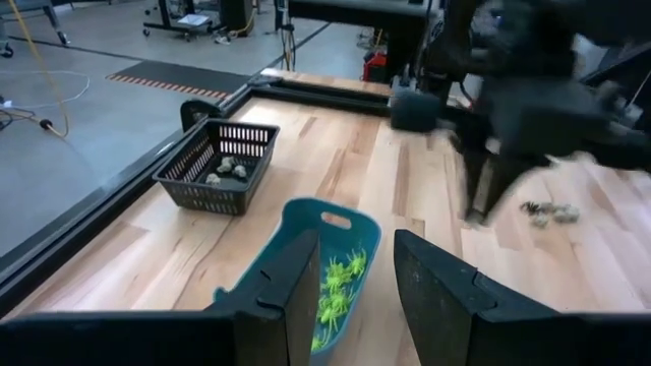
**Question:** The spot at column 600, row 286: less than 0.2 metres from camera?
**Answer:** No

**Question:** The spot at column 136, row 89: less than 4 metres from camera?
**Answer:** Yes

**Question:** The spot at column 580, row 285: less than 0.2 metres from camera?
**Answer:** No

